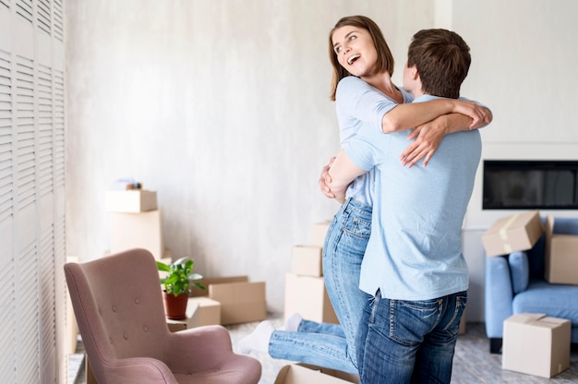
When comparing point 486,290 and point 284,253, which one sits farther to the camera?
point 284,253

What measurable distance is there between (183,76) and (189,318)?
2.14m

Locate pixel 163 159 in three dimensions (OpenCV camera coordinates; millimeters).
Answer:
(-902, -236, 5102)

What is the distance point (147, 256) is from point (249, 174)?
7.40ft

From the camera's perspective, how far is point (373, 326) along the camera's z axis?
1.94 metres

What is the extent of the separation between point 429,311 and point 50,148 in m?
1.58

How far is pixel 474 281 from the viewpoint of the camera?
5.13 metres

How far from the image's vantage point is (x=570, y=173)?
203 inches

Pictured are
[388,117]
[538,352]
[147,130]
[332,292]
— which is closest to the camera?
[388,117]

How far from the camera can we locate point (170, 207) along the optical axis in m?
5.15

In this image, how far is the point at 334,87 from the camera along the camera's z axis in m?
2.31

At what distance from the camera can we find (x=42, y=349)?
2475 millimetres

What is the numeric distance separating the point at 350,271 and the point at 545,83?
3.46 meters

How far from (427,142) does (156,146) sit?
11.5ft

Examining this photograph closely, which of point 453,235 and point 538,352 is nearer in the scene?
point 453,235

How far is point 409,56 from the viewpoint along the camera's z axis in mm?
1938

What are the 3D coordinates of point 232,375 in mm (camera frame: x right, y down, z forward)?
(-220, 711, 2746)

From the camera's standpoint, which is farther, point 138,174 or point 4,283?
point 138,174

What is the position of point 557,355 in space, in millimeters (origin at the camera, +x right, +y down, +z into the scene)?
(1534, 937, 4047)

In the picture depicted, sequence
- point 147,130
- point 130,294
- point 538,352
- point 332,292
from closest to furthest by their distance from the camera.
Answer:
1. point 332,292
2. point 130,294
3. point 538,352
4. point 147,130

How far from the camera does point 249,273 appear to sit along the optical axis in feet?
17.5

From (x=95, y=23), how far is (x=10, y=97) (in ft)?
10.4

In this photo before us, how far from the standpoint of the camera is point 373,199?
2078mm
